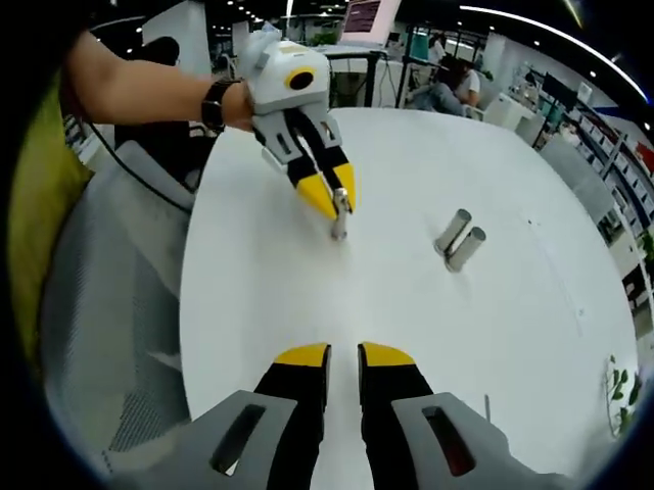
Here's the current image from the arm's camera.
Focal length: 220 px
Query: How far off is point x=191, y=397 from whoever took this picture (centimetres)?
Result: 14.3 centimetres
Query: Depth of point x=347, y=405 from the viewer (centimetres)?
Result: 15.6 centimetres
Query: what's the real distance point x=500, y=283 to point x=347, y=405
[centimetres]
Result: 23.9 centimetres
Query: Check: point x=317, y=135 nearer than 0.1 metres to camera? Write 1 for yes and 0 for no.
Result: 0
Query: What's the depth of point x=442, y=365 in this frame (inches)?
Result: 6.9 inches
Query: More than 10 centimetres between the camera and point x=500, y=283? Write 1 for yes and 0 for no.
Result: 1
